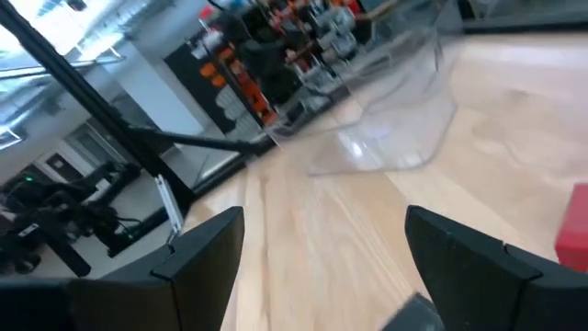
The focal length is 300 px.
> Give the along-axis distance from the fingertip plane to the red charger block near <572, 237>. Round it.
2 inches
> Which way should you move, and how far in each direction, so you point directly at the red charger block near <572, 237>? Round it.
right 6 inches, down 2 inches
